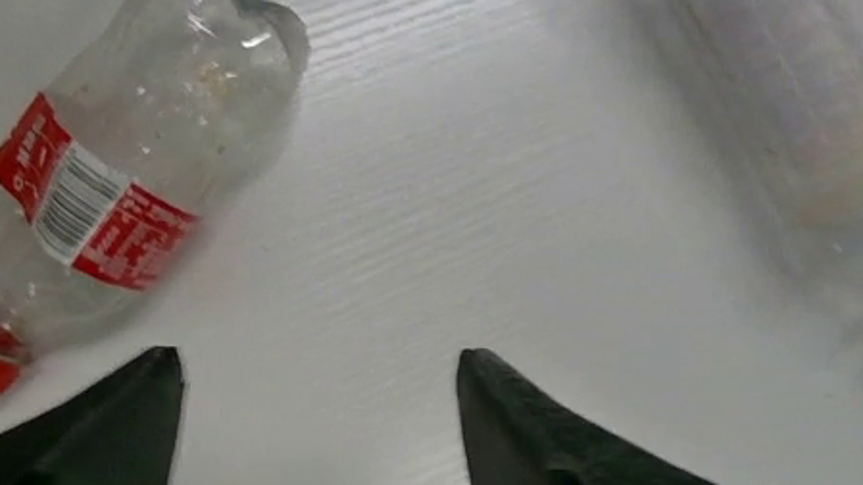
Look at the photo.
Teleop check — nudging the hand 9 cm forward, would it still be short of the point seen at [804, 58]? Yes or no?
Yes.
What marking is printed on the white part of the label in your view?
It has a barcode made of dark parallel lines.
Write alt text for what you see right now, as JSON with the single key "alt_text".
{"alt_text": "A clear plastic bottle with a red and white label lies on a pale surface, with two dark gripper fingers at the bottom edge and another see-through item at the upper right."}
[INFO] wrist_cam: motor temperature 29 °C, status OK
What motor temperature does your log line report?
The log line reports a motor temperature of 29 °C.
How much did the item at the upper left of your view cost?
Can't tell from the photo.
